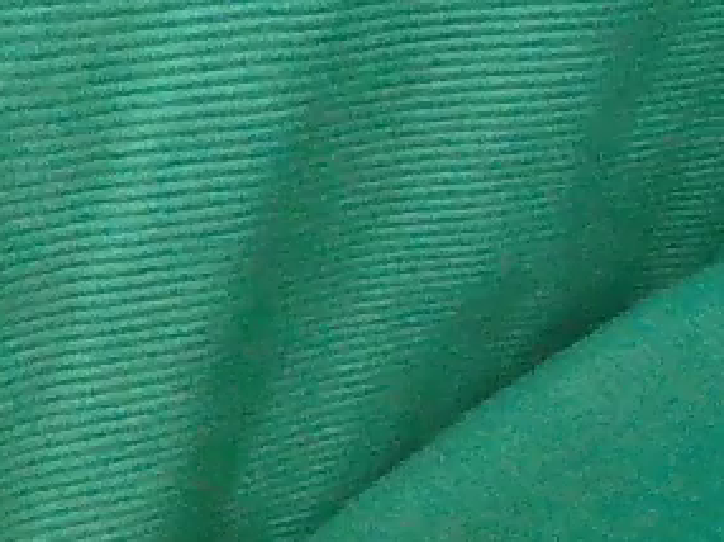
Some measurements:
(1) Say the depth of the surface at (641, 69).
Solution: Approx. 10.9 centimeters.
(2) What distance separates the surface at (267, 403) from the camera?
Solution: Approx. 10.7 centimeters.
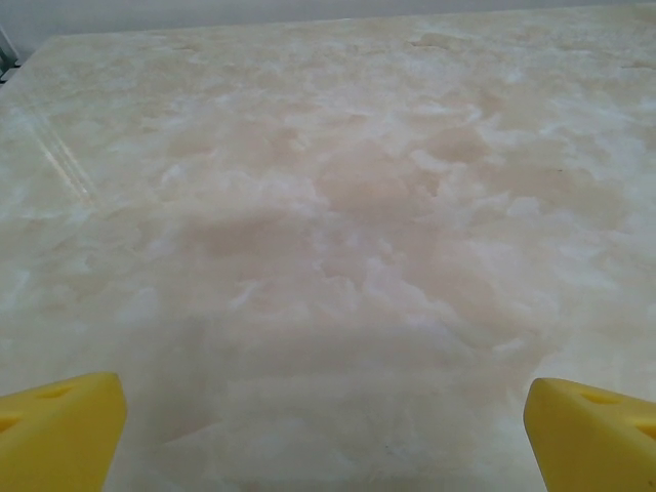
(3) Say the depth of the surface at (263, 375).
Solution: Approx. 16.4 centimeters.
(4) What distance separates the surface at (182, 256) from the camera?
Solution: Approx. 20.6 centimeters.
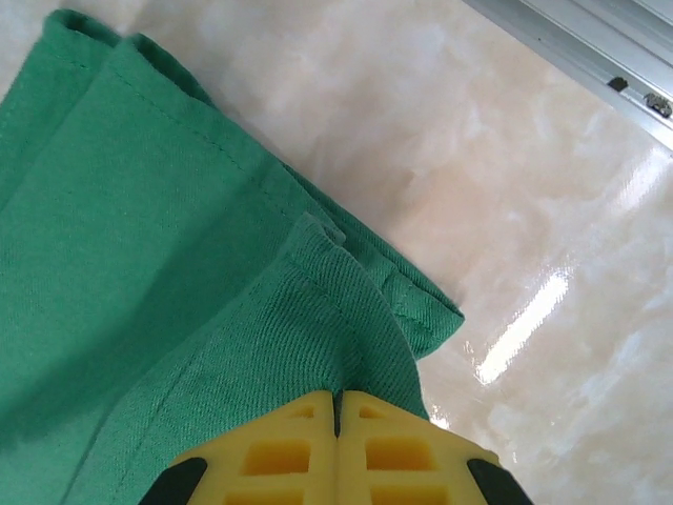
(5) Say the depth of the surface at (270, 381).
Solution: Approx. 11.1 centimeters.
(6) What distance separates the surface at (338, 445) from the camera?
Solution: Approx. 6.7 centimeters.
